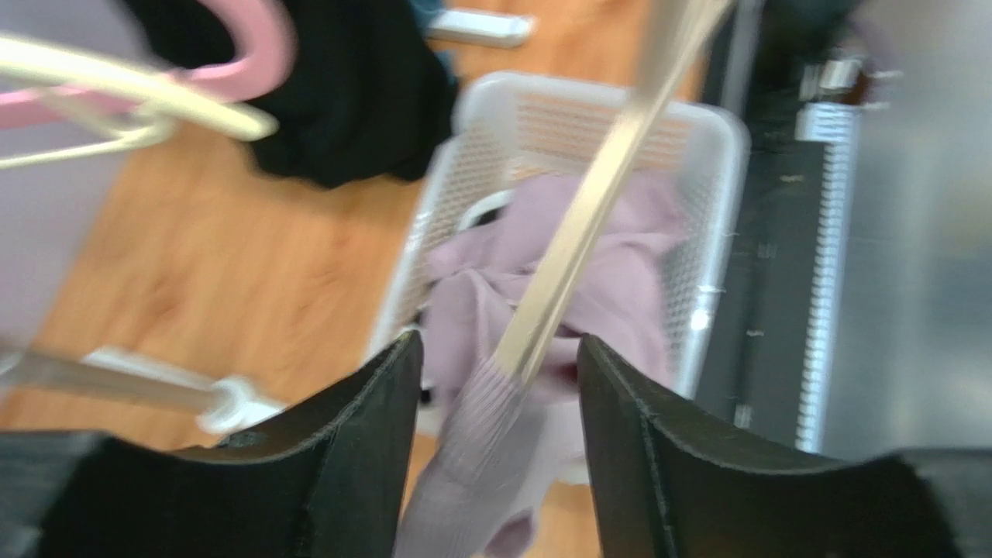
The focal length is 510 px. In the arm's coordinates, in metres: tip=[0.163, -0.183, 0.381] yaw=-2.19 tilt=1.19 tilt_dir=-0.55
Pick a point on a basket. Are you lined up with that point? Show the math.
Basket: pixel (532, 118)
Where the gripper would land, going straight down: (567, 415)
Gap right in the picture ≈ -0.025 m
Gap up in the picture ≈ 0.302 m
Picture right, in the arm's axes = (cos(yaw), sin(yaw)) = (cos(-2.19), sin(-2.19)) = (-0.580, -0.814)
Picture up, in the arm's axes = (-sin(yaw), cos(yaw)) = (0.814, -0.580)
Move = gap right × picture right + gap up × picture up = -0.025 × (-0.580, -0.814) + 0.302 × (0.814, -0.580) = (0.260, -0.155) m
Goal = tip + move = (0.163, -0.183) + (0.260, -0.155) = (0.423, -0.338) m
Distance to move = √(0.260² + (-0.155)²) = 0.303 m
Lined up (within 0.02 m)? 0.303 ≥ 0.02, so no
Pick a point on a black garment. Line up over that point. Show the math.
Black garment: pixel (359, 105)
Where the gripper would land, going straight down: (567, 415)
Gap right in the picture ≈ -0.166 m
Gap up in the picture ≈ 0.259 m
Picture right, in the arm's axes = (cos(yaw), sin(yaw)) = (cos(-2.19), sin(-2.19)) = (-0.580, -0.814)
Picture up, in the arm's axes = (-sin(yaw), cos(yaw)) = (0.814, -0.580)
Move = gap right × picture right + gap up × picture up = -0.166 × (-0.580, -0.814) + 0.259 × (0.814, -0.580) = (0.307, -0.015) m
Goal = tip + move = (0.163, -0.183) + (0.307, -0.015) = (0.470, -0.198) m
Distance to move = √(0.307² + (-0.015)²) = 0.307 m
Lined up before moving (within 0.02 m)? 0.307 ≥ 0.02, so no
